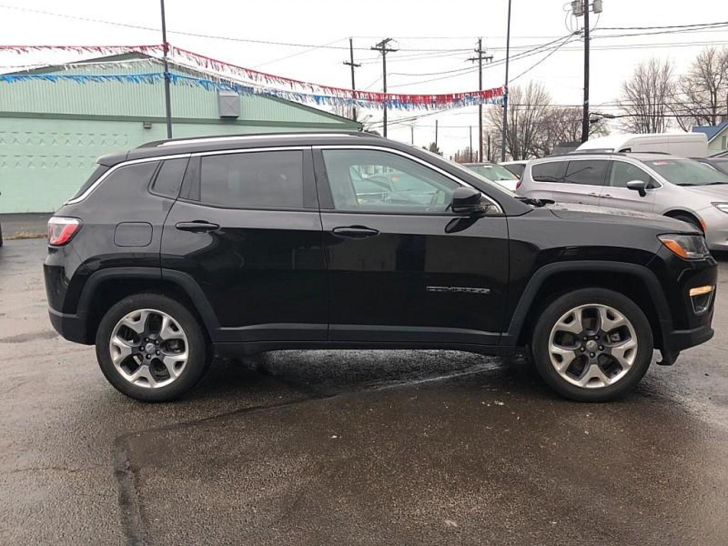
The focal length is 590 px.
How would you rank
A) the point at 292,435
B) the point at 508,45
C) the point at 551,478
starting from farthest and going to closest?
the point at 508,45, the point at 292,435, the point at 551,478

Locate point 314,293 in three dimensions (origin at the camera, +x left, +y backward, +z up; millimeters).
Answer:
(335, -3939, -141)

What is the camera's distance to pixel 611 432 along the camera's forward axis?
11.7ft

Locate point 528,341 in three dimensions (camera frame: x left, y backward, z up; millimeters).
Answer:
(-1140, -4055, -474)

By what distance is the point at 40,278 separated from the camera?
938 cm

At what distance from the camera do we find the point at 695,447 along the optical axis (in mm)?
3367

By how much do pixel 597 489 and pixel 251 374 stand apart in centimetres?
278

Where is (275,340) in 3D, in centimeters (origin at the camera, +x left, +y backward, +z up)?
(61, -402, -46)

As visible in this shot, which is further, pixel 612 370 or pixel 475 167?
pixel 475 167

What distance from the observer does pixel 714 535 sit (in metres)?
2.56

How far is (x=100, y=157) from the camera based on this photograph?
14.2 ft

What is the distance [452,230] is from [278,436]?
67.3 inches

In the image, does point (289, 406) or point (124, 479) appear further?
point (289, 406)

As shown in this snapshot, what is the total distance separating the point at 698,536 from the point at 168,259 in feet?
10.9

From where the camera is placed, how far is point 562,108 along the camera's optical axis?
68.1m

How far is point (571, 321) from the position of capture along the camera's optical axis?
12.8 ft

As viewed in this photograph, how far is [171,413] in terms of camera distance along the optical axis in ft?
13.1

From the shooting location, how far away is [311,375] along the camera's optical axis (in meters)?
4.69

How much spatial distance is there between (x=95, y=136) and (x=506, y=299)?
2488 centimetres

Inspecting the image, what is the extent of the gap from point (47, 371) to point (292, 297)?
95.7 inches

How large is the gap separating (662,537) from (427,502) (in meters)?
1.04

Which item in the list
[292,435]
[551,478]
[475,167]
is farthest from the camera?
[475,167]
